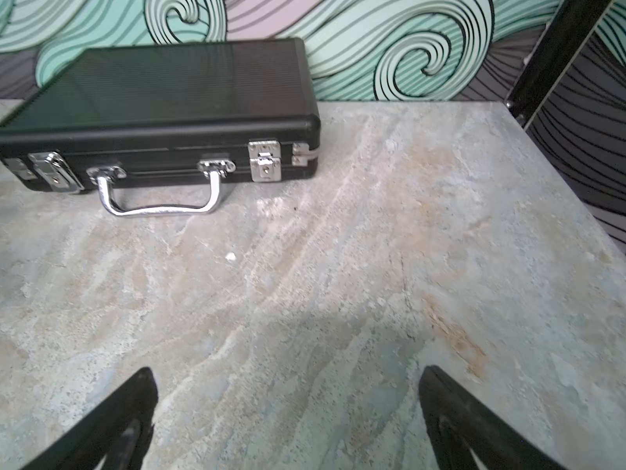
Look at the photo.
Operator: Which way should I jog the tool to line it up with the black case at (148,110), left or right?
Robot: Left
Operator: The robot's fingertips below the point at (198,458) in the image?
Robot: No
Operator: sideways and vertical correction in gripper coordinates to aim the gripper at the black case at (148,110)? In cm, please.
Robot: 12.8 cm left, then 7.3 cm up
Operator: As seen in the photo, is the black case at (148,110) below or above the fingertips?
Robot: Above
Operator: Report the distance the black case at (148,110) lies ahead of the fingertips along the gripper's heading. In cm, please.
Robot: ~20.5 cm
